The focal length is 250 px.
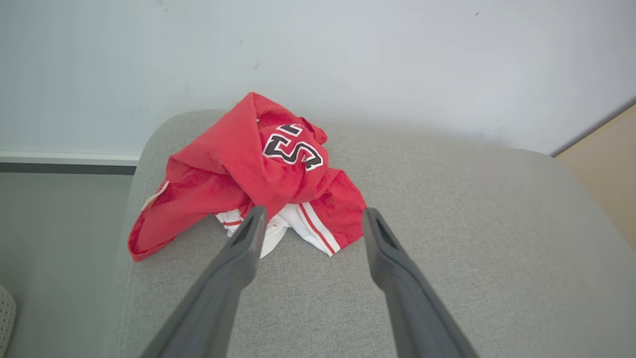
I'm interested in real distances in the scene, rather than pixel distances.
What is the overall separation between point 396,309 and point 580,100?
3.386ft

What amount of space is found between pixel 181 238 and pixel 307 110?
16.03 inches

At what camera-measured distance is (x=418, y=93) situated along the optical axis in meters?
0.562

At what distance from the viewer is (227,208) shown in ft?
0.686

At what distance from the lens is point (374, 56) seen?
468 millimetres

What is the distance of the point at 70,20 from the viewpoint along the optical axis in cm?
32.4

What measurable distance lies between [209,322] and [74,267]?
2.101 ft

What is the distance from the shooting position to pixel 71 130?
1.553 feet

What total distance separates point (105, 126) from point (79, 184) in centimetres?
19.3

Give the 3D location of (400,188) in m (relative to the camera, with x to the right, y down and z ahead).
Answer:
(0.123, -0.016, 0.358)

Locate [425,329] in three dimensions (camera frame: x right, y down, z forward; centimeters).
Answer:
(2.8, 3.4, 6.2)

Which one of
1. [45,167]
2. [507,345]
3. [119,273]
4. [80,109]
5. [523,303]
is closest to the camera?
[119,273]

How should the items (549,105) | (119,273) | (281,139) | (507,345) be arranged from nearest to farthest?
(281,139), (119,273), (507,345), (549,105)

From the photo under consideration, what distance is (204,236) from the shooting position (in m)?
0.256

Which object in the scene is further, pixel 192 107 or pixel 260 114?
pixel 192 107

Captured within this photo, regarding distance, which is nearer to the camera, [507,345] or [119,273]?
[119,273]

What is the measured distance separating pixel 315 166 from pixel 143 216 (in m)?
0.179

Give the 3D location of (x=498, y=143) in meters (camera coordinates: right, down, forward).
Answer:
(0.618, -0.188, 0.807)

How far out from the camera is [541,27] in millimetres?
459

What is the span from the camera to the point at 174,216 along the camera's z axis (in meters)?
0.216

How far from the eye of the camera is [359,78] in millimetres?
504

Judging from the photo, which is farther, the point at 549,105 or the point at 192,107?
the point at 549,105

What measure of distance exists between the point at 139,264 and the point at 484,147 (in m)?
0.635
